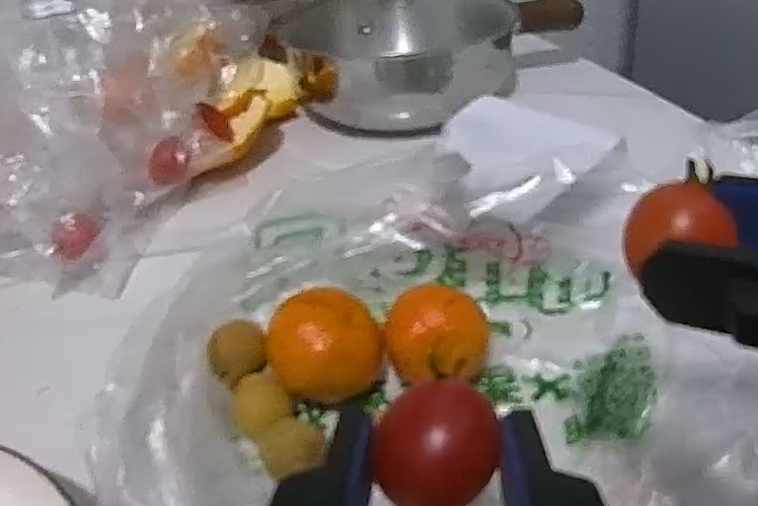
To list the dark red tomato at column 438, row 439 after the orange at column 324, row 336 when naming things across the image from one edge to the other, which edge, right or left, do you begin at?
Left
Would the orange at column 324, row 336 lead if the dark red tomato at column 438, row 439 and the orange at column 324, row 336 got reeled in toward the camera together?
No
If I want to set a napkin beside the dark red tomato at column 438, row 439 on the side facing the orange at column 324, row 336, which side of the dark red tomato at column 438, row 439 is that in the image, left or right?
Left
